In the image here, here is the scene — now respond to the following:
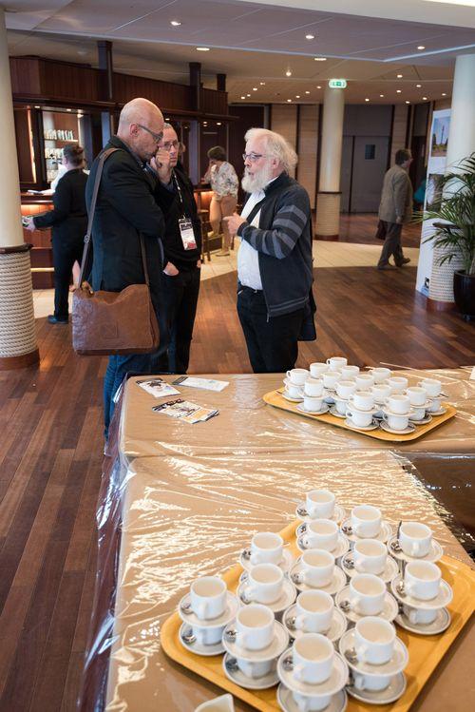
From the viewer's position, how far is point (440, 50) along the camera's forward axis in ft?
22.0

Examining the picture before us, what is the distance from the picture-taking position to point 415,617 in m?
1.15

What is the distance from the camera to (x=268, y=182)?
9.87ft

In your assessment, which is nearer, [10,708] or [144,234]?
[10,708]

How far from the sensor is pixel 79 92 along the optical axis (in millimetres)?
8945

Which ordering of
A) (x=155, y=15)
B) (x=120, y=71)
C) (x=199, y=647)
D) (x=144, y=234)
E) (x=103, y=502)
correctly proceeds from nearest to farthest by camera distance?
(x=199, y=647) < (x=103, y=502) < (x=144, y=234) < (x=155, y=15) < (x=120, y=71)

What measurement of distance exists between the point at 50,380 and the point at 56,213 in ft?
5.83

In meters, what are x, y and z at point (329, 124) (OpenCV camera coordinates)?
(1.82, -4.60, 12.70)

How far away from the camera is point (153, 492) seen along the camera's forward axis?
1617mm

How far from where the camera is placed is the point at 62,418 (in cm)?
405

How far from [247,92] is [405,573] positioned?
50.2 ft

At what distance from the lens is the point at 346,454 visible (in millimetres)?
1834

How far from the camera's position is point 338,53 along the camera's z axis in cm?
720

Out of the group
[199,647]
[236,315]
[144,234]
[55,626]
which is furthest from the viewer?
[236,315]

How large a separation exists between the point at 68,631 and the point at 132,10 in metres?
4.91

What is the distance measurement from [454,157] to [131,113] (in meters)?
5.03

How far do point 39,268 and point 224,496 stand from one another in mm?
6906

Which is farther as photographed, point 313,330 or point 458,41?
point 458,41

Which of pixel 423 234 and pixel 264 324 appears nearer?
pixel 264 324

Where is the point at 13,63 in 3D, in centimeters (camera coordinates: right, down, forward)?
(-289, -378, 827)

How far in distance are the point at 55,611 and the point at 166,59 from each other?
9647 mm

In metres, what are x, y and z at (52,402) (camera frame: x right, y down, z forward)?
(-1.25, 0.31, 4.31)

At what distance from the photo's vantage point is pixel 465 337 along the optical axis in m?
6.09
